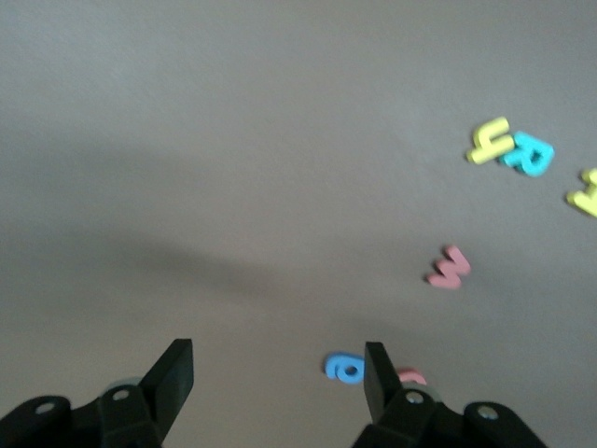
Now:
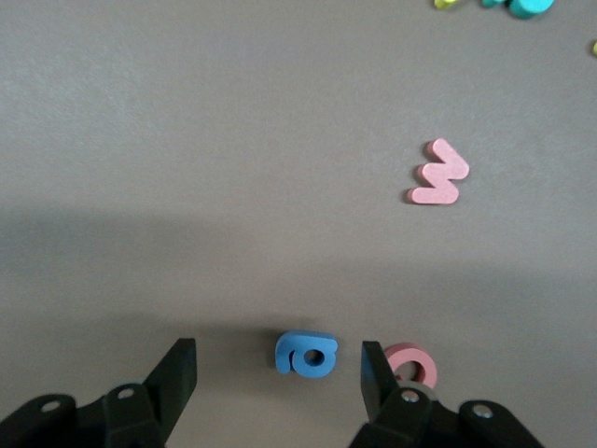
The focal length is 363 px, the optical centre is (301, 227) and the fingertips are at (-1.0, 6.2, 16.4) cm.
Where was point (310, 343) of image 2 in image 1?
[349, 362]
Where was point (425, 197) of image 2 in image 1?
[438, 281]
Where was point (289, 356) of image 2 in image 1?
[334, 368]
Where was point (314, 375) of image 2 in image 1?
[351, 382]
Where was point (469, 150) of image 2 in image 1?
[473, 257]
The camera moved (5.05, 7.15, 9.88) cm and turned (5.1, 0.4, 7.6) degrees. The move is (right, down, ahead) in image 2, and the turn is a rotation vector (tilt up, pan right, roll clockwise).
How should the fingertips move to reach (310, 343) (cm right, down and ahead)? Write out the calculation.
Same point in image 1: (349, 362)
Lens distortion: small
Corrected for the turn = (349, 362) rotated by (-5.1, -0.4, -7.6) degrees = (368, 392)
Parallax in x = 368 − 310 = 58 px
Pixels from centre = 368 − 301 = 67 px
Depth = (focal length × move right − pixels from centre × move ahead) / parallax = (363 × 5.05 − 67 × 9.88) / 58 = (1833.15 − 661.96) / 58 = 1171.19 / 58 = 20.2 cm
Right of the camera = (x − centre x) × depth / focal length = (310 − 301) × 20.2 / 363 = 0.5 cm
Down from the camera = (y − centre y) × depth / focal length = (343 − 227) × 20.2 / 363 = 6.5 cm
From the fingertips = (right, down, depth) − fingertips = (0.5, 6.5, 20.2) − (-1.0, 6.2, 16.4) = (1.5, 0.3, 3.8) cm
If I closed now, would that point be between the fingertips? no
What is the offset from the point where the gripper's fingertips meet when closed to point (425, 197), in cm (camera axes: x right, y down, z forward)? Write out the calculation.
Same point in image 1: (438, 281)
Lens distortion: small
Corrected for the turn = (438, 281) rotated by (-5.1, -0.4, -7.6) degrees = (445, 295)
Parallax in y = 295 − 197 = 98 px
Pixels from centre = 295 − 227 = 68 px
Depth = (focal length × move down − pixels from centre × move ahead) / parallax = (363 × 7.15 − 68 × 9.88) / 98 = (2595.45 − 671.84) / 98 = 1923.61 / 98 = 19.6 cm
Right of the camera = (x − centre x) × depth / focal length = (425 − 301) × 19.6 / 363 = 6.7 cm
Down from the camera = (y − centre y) × depth / focal length = (197 − 227) × 19.6 / 363 = -1.6 cm
From the fingertips = (right, down, depth) − fingertips = (6.7, -1.6, 19.6) − (-1.0, 6.2, 16.4) = (7.7, -7.8, 3.2) cm
If I closed now, would that point be between the fingertips? no
